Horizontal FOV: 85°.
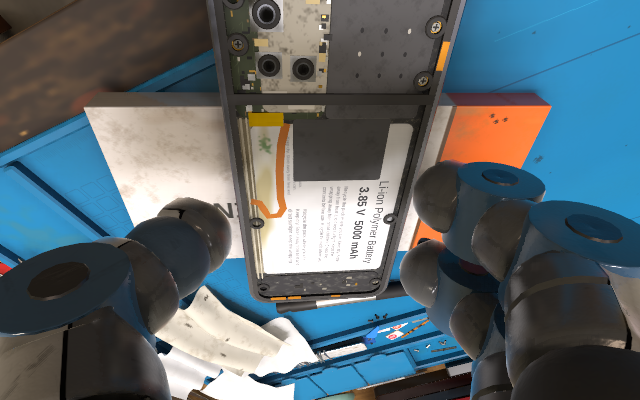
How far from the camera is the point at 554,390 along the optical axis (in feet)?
0.147

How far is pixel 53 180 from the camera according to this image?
15.8 cm

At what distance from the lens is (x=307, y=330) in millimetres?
261

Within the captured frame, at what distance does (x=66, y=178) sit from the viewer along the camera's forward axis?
0.518ft

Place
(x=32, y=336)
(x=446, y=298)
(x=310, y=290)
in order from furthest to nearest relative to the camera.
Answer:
(x=310, y=290)
(x=446, y=298)
(x=32, y=336)

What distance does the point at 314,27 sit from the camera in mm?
106

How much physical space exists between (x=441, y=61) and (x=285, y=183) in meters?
0.072

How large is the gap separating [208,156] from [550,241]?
0.385ft

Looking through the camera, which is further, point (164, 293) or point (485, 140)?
point (485, 140)

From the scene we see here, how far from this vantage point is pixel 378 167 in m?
0.143

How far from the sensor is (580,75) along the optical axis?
5.73 inches

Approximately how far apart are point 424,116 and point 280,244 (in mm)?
87

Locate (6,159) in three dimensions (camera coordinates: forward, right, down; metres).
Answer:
(0.148, -0.132, -0.017)

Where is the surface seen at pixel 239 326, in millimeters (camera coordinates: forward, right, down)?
(238, -55, 86)

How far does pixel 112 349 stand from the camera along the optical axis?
2.38 inches

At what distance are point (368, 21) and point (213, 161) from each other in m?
0.078

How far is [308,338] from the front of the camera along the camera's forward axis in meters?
0.269

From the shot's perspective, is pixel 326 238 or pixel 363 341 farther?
pixel 363 341

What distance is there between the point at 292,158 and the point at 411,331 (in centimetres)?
19.8

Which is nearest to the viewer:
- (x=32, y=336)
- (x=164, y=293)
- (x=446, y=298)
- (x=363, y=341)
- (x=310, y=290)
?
(x=32, y=336)

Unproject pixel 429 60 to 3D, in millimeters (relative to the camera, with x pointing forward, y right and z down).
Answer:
(116, 36, -46)

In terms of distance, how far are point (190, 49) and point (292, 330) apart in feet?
0.642

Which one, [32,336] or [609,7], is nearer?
[32,336]
